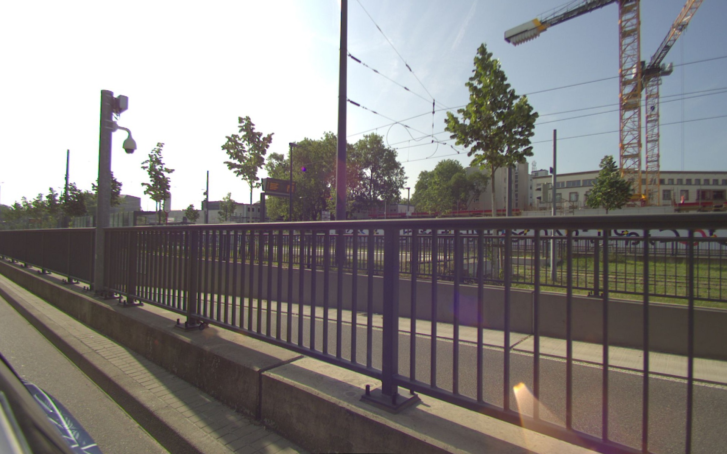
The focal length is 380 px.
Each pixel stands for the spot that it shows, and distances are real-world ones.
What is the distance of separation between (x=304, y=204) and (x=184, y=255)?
61.7 metres

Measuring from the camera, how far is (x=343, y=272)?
405 inches

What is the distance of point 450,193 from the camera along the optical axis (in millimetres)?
26662

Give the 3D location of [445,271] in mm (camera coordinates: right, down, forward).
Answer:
(2228, 1137, 9613)

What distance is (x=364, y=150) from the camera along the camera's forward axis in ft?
234

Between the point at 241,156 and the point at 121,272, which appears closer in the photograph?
the point at 121,272

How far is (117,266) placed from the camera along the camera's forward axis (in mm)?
5120

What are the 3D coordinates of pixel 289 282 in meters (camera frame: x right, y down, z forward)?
(-2.09, 1.68, 11.50)

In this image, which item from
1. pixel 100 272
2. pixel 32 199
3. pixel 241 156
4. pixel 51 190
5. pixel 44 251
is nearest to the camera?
pixel 100 272

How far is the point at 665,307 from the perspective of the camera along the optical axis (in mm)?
5585

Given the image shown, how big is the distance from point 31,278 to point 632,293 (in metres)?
13.8

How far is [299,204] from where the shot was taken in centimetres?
5907

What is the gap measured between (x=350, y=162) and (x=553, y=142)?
5428 centimetres

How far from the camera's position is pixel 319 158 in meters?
59.5

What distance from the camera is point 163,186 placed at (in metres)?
22.1

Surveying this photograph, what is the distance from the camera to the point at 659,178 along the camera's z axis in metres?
76.9

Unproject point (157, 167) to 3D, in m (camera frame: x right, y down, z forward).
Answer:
(-11.66, -3.31, 22.00)

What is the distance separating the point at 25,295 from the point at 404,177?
66978mm

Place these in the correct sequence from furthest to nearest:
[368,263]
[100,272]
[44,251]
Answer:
[368,263], [44,251], [100,272]

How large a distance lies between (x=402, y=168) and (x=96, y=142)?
7126 cm

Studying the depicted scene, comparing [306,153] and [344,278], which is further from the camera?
[306,153]

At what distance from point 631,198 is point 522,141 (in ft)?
51.3

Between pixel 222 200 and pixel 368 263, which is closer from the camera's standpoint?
pixel 368 263
